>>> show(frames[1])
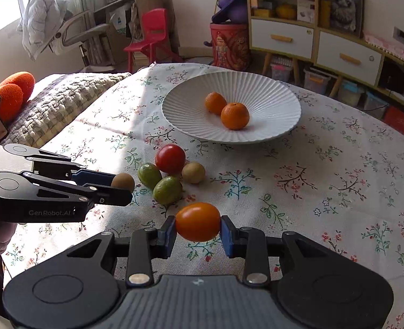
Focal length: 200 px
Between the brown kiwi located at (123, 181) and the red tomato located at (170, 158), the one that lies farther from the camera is the red tomato.
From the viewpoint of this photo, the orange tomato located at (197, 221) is 13.0 cm away.
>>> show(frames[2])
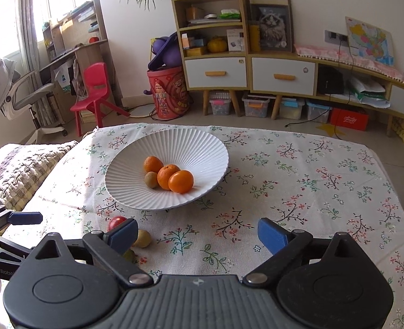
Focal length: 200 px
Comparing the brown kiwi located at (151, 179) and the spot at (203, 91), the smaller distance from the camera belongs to the brown kiwi located at (151, 179).
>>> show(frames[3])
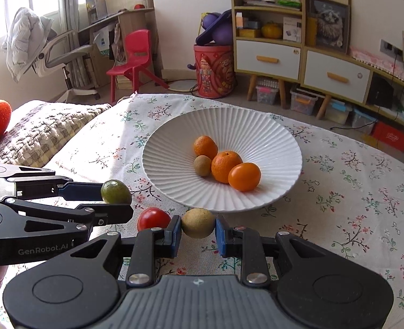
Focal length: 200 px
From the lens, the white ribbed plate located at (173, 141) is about 29.7 cm away.
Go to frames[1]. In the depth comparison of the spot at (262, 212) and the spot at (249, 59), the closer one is the spot at (262, 212).
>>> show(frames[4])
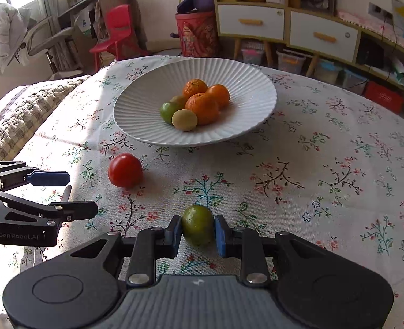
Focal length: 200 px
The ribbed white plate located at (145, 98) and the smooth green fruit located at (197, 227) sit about 21.4 cm from each other.
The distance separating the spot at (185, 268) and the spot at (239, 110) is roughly 18.8 cm.
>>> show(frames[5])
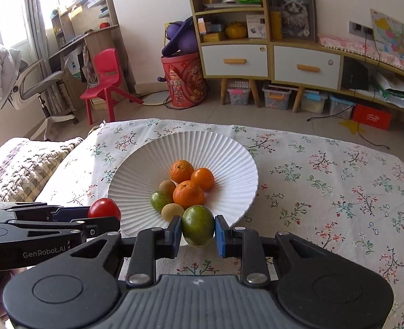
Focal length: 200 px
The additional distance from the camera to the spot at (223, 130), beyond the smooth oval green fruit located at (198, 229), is 27.4 cm.
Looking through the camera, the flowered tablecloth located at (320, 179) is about 28.3 cm away.
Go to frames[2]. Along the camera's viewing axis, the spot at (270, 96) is 112.5 cm out.
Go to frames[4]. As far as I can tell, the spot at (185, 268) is 14.5 cm from the camera.
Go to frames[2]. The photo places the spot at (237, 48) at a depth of 107.4 cm.
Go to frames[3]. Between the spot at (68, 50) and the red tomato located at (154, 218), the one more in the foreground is the red tomato located at (154, 218).
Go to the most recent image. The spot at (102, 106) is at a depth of 153.0 cm.
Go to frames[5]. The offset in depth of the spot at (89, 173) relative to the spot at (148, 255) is 29.6 cm.
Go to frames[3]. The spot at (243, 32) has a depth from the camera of 92.8 cm.
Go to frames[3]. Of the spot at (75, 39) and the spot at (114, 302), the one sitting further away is the spot at (75, 39).
